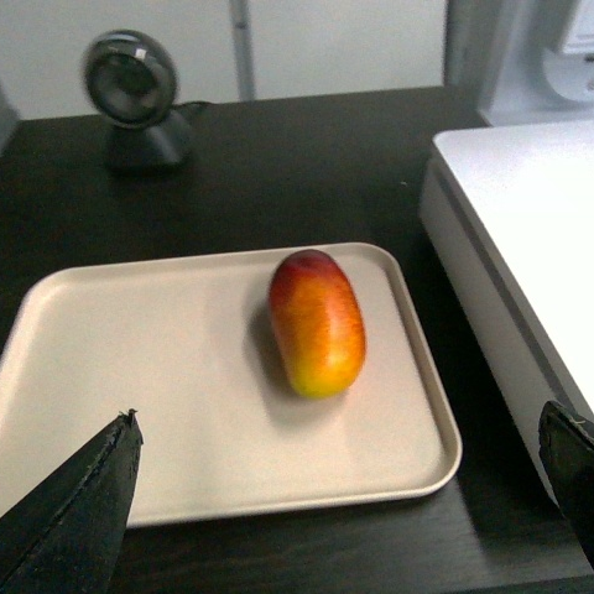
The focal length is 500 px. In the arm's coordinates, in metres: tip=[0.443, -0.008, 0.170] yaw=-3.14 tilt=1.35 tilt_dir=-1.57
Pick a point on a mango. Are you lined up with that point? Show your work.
Mango: pixel (317, 322)
Where the gripper would land if lowered vertically: below the picture
Error right in the picture ≈ 0.003 m
Error up in the picture ≈ 0.163 m
Picture right, in the arm's axes = (cos(yaw), sin(yaw)) = (cos(-3.14), sin(-3.14)) = (-1.000, -0.002)
Picture up, in the arm's axes = (-sin(yaw), cos(yaw)) = (0.002, -1.000)
Move = error right * picture right + error up * picture up = 0.003 * (-1.000, -0.002) + 0.163 * (0.002, -1.000) = (-0.003, -0.163) m
Target = tip + move = (0.443, -0.008) + (-0.003, -0.163) = (0.440, -0.171) m
Length of the move = sqrt((-0.003)^2 + (-0.163)^2) = 0.163 m
Lined up (within 0.02 m)? 0.163 >= 0.02, so no
